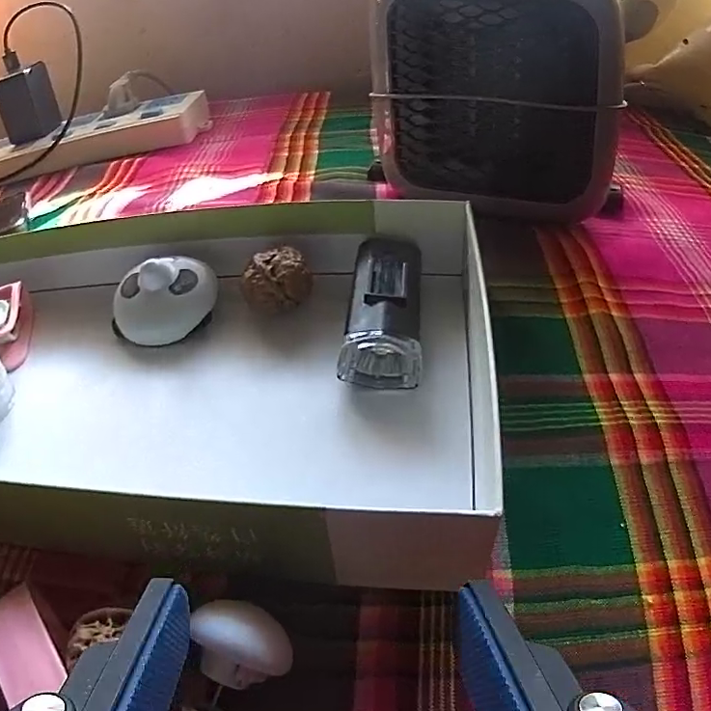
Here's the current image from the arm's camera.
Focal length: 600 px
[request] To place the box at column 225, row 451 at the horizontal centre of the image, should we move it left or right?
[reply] right
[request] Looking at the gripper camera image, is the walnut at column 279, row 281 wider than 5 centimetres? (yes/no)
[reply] no
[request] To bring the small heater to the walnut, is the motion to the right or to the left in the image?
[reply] left
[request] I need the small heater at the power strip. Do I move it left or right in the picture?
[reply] left
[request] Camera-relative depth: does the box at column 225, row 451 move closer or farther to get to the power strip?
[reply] farther
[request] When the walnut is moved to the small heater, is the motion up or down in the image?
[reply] up
